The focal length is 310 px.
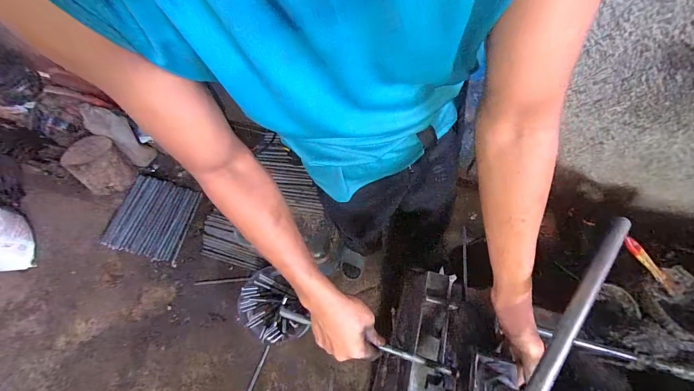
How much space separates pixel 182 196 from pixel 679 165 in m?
1.896

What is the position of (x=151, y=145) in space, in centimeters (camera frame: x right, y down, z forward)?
(-91.8, -23.5, 145.6)

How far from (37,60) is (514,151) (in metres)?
2.046

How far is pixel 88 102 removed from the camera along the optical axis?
1.305 m

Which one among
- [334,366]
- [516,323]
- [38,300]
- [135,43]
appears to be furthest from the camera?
[38,300]

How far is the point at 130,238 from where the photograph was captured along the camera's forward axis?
1327 mm

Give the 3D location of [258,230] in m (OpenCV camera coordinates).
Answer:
(-0.117, 0.046, 0.410)

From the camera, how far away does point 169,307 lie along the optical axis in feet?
4.133

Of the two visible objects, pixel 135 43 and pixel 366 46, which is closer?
pixel 135 43

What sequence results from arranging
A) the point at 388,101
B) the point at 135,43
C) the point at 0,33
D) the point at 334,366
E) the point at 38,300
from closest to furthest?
the point at 135,43, the point at 388,101, the point at 334,366, the point at 38,300, the point at 0,33

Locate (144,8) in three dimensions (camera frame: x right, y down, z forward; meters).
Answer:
(-0.129, -0.118, 0.197)

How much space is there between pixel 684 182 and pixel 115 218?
2.143 meters

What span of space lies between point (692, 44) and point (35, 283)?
7.491ft

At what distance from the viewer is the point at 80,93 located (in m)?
1.323

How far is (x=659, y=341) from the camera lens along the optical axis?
1.718 ft

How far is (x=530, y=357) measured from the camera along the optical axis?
15.35 inches

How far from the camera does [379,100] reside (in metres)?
0.347

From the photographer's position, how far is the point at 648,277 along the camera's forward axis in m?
0.581

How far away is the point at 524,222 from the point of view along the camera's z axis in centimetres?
35.8

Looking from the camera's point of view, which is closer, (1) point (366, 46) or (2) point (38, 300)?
(1) point (366, 46)

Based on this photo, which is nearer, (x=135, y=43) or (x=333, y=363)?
(x=135, y=43)

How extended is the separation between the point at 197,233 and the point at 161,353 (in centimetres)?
49.7

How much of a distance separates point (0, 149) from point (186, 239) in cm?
82.2
